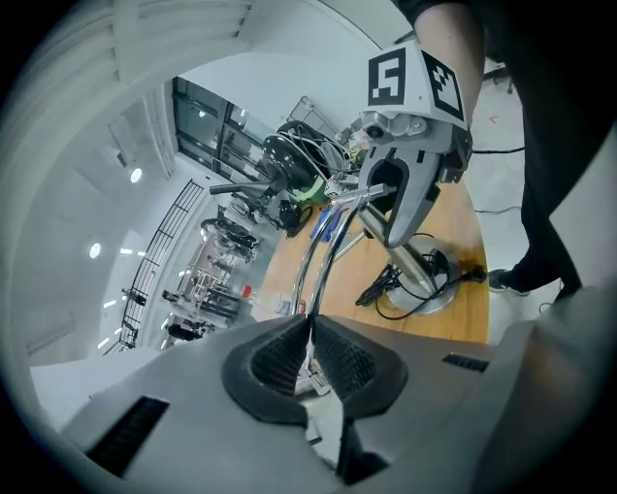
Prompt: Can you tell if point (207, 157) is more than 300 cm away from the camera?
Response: yes

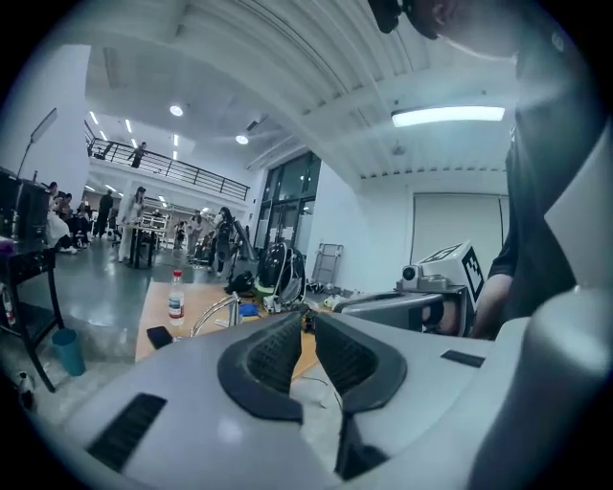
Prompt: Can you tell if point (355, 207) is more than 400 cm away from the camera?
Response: no

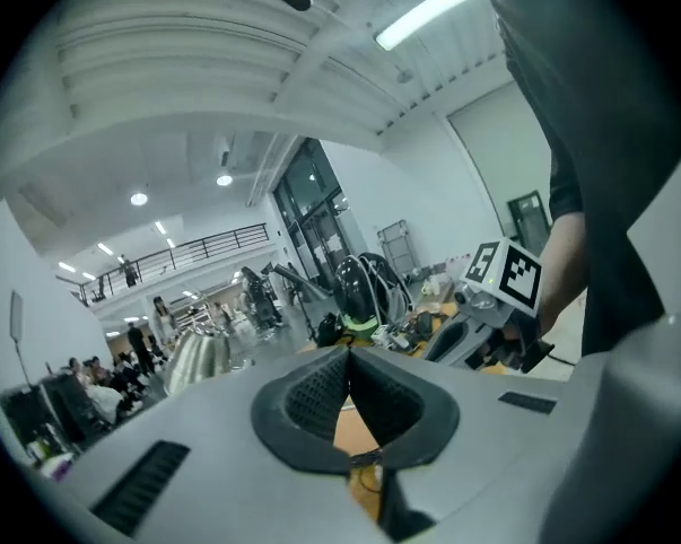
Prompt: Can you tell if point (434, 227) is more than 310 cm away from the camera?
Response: no

